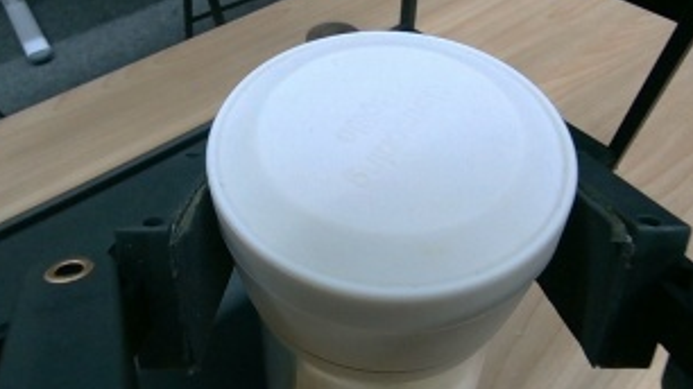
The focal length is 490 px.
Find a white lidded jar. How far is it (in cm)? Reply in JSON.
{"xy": [392, 197], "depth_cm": 7.2}
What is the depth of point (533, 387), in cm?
21.4
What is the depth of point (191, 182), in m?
0.086
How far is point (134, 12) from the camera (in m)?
1.996
